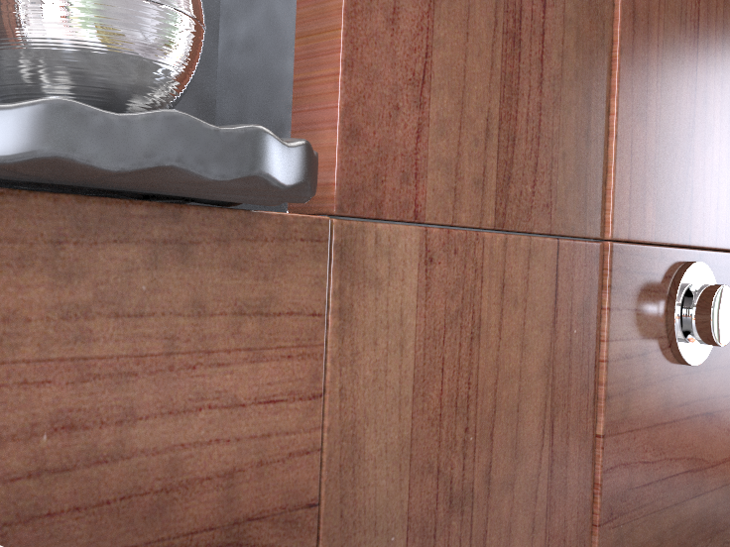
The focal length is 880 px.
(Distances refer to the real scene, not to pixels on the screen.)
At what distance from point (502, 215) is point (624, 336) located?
7.9 inches

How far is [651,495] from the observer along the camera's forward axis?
31.6 inches

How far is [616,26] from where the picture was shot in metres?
0.73

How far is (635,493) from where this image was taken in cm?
78

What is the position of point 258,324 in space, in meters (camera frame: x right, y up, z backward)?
(-0.06, -0.03, -0.46)

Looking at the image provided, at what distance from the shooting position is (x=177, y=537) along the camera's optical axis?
0.43 metres

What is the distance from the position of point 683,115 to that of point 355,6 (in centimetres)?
43

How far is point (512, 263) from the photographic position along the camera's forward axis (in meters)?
0.63

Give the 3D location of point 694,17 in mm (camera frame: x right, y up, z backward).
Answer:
(305, 238, -831)

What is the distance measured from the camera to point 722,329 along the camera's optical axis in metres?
0.82

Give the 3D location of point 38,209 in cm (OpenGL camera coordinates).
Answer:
(-14, 3, -37)

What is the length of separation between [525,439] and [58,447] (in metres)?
0.38

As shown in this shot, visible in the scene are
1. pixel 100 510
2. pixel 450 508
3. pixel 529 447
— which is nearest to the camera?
pixel 100 510

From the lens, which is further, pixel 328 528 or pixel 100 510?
pixel 328 528

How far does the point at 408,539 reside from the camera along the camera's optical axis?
1.84 feet

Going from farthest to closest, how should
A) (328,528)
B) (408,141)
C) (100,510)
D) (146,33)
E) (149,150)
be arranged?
(408,141)
(328,528)
(100,510)
(146,33)
(149,150)

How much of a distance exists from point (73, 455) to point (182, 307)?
0.09m

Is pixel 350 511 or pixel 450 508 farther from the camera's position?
pixel 450 508

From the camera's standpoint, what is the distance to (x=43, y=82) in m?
0.33

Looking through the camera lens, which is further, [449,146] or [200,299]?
[449,146]

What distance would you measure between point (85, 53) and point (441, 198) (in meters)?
0.29

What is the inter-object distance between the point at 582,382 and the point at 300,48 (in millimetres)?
363

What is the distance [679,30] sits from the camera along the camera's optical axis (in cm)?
81
